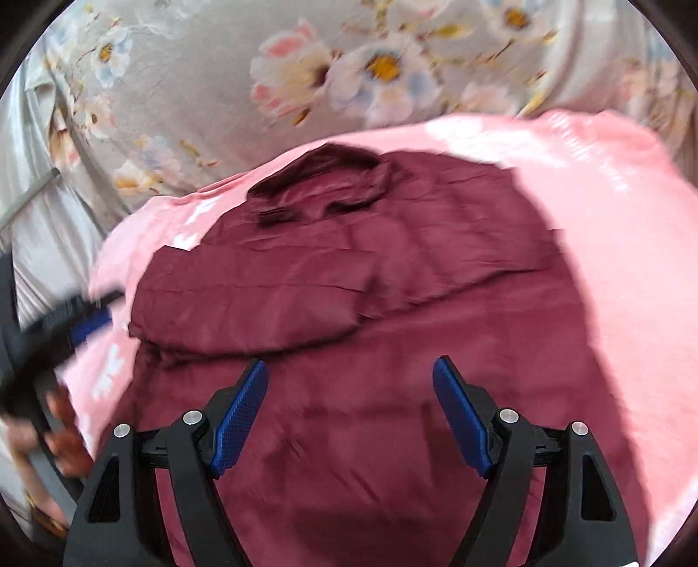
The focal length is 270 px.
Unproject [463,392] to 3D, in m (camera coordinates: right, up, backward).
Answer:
(0.039, -0.035, -0.084)

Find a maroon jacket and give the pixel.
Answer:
(392, 305)

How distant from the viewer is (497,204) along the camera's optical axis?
0.24 metres

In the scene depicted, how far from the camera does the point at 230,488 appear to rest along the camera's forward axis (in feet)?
0.43

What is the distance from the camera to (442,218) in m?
0.26

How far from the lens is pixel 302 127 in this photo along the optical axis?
49.1cm

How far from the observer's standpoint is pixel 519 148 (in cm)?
34.0

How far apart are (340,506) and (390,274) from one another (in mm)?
181

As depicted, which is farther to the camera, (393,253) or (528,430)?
(393,253)

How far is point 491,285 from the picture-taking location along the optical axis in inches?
7.47

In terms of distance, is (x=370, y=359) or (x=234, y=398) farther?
(x=370, y=359)

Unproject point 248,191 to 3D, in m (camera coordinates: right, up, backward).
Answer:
(-0.170, 0.169, -0.406)

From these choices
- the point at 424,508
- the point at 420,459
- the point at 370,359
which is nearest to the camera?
the point at 424,508

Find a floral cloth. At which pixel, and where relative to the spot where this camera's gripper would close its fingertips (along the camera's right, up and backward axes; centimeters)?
(305, 79), offset (-8.7, 44.0, -25.9)

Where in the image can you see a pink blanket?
(610, 218)

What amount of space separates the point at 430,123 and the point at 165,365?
0.60 m

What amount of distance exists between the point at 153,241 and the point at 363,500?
0.68m

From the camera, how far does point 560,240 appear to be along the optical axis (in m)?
0.21

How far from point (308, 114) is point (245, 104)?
135 mm

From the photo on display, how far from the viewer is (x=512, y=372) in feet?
0.46
